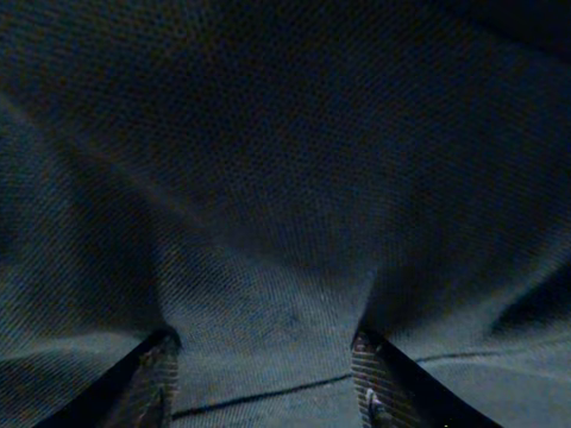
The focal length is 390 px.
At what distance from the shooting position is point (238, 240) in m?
0.083

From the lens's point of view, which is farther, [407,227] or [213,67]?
[407,227]

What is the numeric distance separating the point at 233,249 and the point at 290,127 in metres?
0.029

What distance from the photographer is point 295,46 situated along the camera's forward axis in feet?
0.212

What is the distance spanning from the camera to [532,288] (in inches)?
4.04

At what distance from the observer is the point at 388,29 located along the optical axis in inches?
2.62

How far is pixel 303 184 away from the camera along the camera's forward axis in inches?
3.08

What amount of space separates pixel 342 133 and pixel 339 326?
2.02 inches

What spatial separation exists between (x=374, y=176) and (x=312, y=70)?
2.5 centimetres

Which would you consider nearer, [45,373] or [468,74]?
[468,74]

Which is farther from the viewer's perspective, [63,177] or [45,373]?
[45,373]

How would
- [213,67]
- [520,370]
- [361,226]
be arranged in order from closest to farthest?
[213,67], [361,226], [520,370]

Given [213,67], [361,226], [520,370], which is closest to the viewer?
[213,67]

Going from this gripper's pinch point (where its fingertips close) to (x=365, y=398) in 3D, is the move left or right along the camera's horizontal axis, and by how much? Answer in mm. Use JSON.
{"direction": "right", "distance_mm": 24}

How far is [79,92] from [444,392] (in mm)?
78

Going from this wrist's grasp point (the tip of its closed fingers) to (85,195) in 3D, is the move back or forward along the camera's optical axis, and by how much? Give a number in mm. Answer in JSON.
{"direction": "back", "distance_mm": 22}

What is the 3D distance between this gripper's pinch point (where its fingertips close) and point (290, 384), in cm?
2.4

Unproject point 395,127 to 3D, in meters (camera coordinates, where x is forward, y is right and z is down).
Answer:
(0.075, 0.021, -0.016)

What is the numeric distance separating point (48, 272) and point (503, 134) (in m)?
0.098

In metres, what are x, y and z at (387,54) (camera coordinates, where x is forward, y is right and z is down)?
(0.068, 0.018, -0.028)

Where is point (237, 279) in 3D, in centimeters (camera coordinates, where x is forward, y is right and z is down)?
(8.8, -1.1, 1.5)

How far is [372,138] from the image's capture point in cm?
7.5

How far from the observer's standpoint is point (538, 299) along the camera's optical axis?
0.343 ft

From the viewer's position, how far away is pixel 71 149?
68 millimetres

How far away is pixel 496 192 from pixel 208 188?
6.3cm

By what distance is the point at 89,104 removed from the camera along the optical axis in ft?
0.209

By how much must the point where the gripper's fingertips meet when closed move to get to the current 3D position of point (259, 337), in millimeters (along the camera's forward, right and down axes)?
(4, -1, -3)
